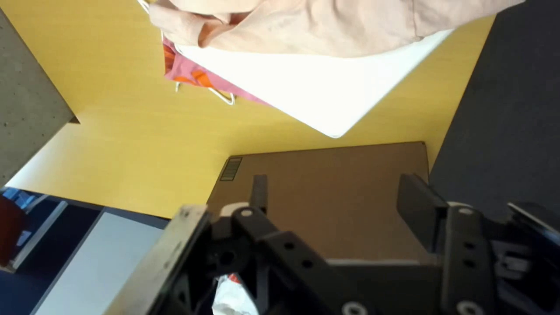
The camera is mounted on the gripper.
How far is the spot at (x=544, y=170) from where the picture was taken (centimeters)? Estimated at 153.8 centimeters.
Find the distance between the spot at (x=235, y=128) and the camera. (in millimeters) I'd say 741 millimeters.
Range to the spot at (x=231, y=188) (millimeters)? That's 736 millimeters.
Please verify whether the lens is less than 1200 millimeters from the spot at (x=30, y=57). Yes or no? yes
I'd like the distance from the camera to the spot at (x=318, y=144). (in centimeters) 71.8 centimeters from the camera.
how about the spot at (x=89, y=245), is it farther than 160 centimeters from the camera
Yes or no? yes
